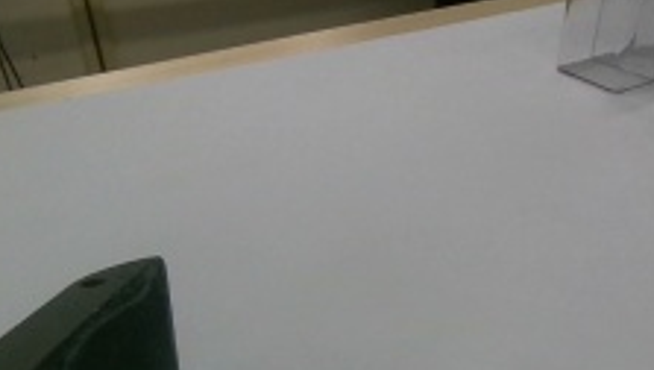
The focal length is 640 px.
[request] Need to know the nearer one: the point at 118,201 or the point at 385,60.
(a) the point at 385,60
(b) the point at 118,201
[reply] b
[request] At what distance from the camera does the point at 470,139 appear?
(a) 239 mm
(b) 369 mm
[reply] b
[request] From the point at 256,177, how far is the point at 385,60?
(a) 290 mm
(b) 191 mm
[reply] b
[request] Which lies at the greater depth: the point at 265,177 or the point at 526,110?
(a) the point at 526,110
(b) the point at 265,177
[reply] a
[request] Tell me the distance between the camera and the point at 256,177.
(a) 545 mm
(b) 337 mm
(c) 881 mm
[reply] b
